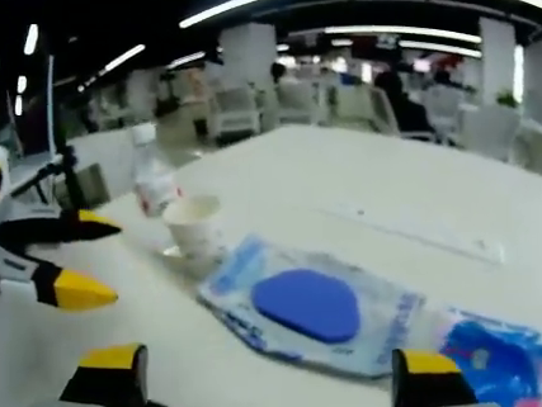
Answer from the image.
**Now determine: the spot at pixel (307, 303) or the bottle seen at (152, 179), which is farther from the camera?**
The bottle seen at (152, 179).

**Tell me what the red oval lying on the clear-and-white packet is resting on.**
The packet lies on a white table, but the oval is blue, not red.

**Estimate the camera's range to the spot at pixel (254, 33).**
471.9 cm.

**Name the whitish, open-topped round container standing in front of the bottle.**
A cup

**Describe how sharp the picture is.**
Blurry and low resolution

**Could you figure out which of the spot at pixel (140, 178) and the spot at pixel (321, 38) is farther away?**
The spot at pixel (321, 38).

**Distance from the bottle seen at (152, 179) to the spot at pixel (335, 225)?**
25.5 cm.

